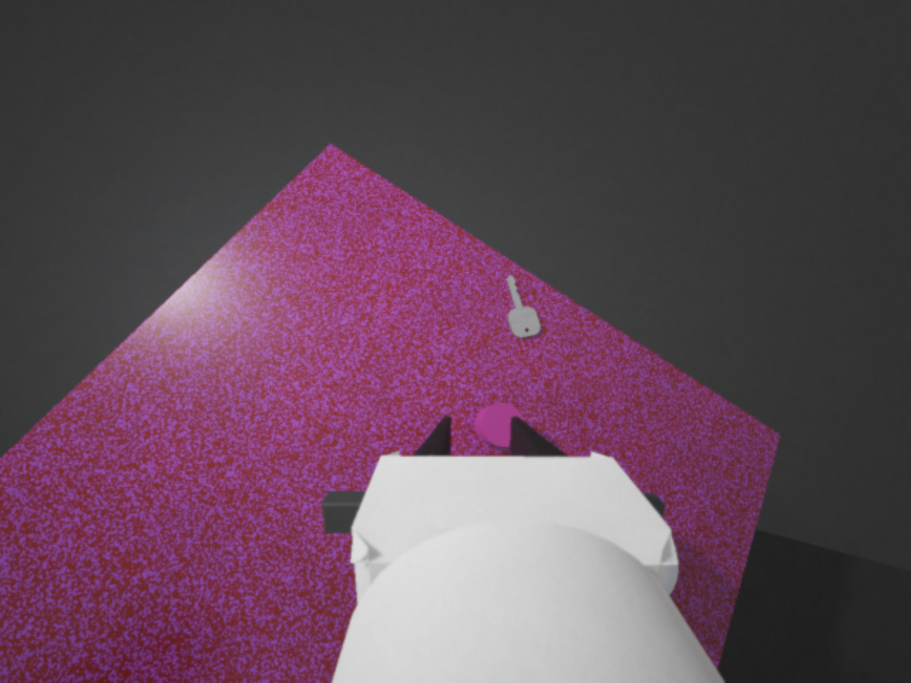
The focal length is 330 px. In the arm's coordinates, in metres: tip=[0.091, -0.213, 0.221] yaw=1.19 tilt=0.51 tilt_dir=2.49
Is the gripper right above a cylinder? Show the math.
Cylinder: pixel (496, 424)
Spot straight below the gripper: (444, 433)
Gap right in the image ≈ 0.034 m
Gap up in the image ≈ 0.006 m
Image right, in the arm's axes = (cos(yaw), sin(yaw)) = (cos(1.19), sin(1.19)) = (0.372, 0.928)
Image up, in the arm's axes = (-sin(yaw), cos(yaw)) = (-0.928, 0.372)
Move = gap right × image right + gap up × image up = 0.034 × (0.372, 0.928) + 0.006 × (-0.928, 0.372) = (0.007, 0.034) m
New position = tip + move = (0.091, -0.213) + (0.007, 0.034) = (0.098, -0.179) m
Length of the move = √(0.007² + 0.034²) = 0.035 m
Lined up (within 0.02 m)? 0.035 ≥ 0.02, so no
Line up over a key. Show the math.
Key: pixel (521, 315)
Spot straight below the gripper: (444, 433)
Gap right in the image ≈ 0.067 m
Gap up in the image ≈ 0.103 m
Image right, in the arm's axes = (cos(yaw), sin(yaw)) = (cos(1.19), sin(1.19)) = (0.372, 0.928)
Image up, in the arm's axes = (-sin(yaw), cos(yaw)) = (-0.928, 0.372)
Move = gap right × image right + gap up × image up = 0.067 × (0.372, 0.928) + 0.103 × (-0.928, 0.372) = (-0.071, 0.100) m
New position = tip + move = (0.091, -0.213) + (-0.071, 0.100) = (0.020, -0.113) m
Length of the move = √((-0.071)² + 0.100²) = 0.123 m
Lined up to begin with (within 0.02 m)? 0.123 ≥ 0.02, so no
